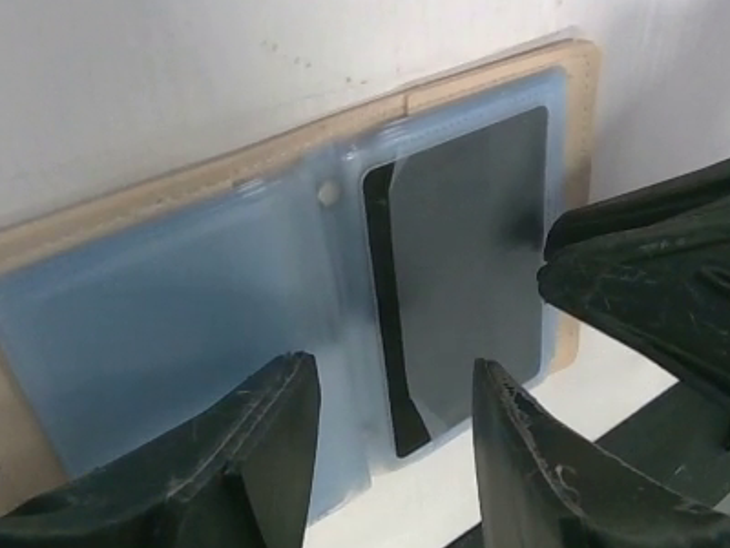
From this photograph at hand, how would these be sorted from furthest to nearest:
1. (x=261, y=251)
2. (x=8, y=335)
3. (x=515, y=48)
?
(x=515, y=48) > (x=261, y=251) > (x=8, y=335)

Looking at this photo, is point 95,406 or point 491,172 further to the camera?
point 491,172

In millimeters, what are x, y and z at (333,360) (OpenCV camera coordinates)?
(-7, 21, 170)

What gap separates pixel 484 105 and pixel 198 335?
0.08 meters

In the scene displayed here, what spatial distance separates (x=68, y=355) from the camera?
132mm

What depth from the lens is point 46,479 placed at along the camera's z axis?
5.53 inches

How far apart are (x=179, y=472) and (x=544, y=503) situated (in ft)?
0.14

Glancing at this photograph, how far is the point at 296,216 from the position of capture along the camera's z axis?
5.83 inches

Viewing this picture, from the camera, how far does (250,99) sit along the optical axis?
13.5cm

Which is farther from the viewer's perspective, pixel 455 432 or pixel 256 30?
pixel 455 432

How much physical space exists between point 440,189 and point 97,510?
0.12m

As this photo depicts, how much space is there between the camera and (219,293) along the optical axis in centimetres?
14.5

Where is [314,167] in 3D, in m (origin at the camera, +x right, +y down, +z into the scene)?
(-0.010, -0.022, 0.147)

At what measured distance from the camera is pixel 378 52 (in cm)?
14.7

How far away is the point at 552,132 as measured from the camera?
0.608ft

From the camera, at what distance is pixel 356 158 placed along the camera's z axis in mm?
151

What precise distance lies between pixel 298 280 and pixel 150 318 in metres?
0.03

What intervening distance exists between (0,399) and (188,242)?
0.04 m

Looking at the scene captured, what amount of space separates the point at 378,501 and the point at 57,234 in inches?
5.08

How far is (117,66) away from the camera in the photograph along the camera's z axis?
11.9cm

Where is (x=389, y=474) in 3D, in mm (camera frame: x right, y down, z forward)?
(7, 59, 211)

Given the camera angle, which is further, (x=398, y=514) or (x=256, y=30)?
(x=398, y=514)

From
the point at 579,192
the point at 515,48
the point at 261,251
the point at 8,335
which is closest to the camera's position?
the point at 8,335
